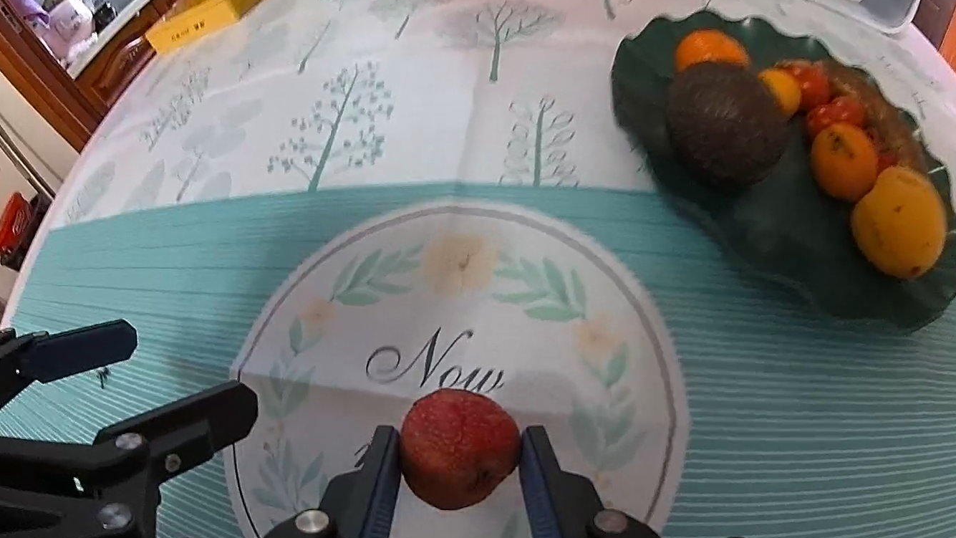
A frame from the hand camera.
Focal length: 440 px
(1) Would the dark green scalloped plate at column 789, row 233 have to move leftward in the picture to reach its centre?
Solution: yes
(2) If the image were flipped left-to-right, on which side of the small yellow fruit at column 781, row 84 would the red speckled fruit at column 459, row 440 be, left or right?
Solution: right
